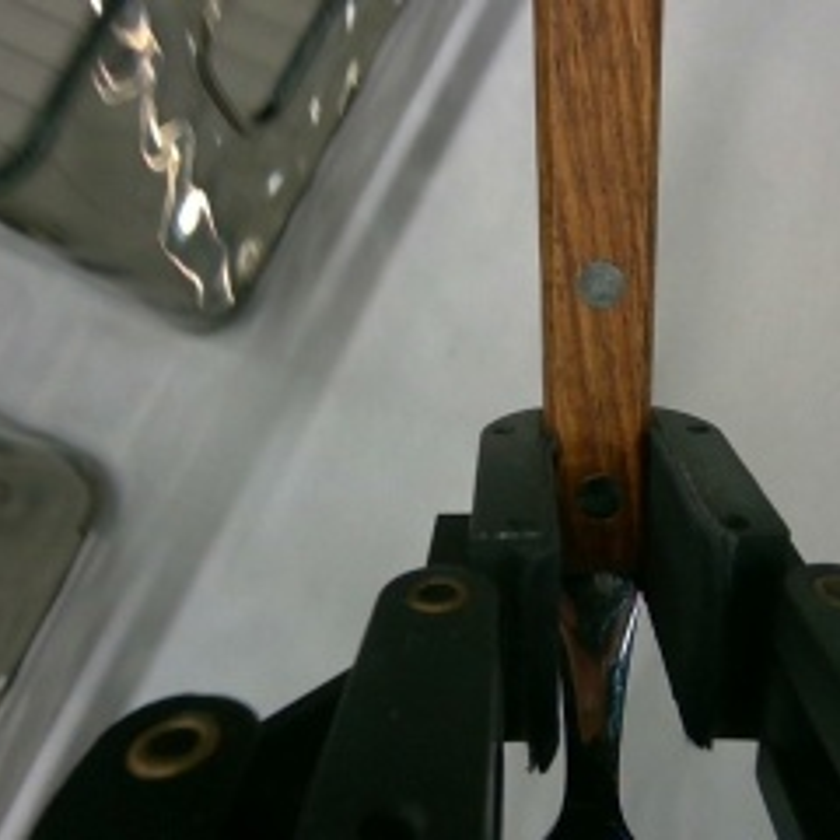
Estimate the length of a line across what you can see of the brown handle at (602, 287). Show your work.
Real size ≈ 1.2 cm
Edges: (544, 287), (652, 287)
Apparent size = 652 - 544 = 108 px
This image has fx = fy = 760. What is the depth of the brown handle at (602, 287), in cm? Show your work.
Distance = focal length * real size / apparent size = 760 * 1.2 / 108 = 8.4 cm
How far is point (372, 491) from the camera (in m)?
0.161
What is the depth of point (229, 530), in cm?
15.9
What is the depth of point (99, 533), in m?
0.158
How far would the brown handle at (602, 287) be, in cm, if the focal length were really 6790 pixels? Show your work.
Distance = focal length * real size / apparent size = 6790 * 1.2 / 108 = 75.4 cm
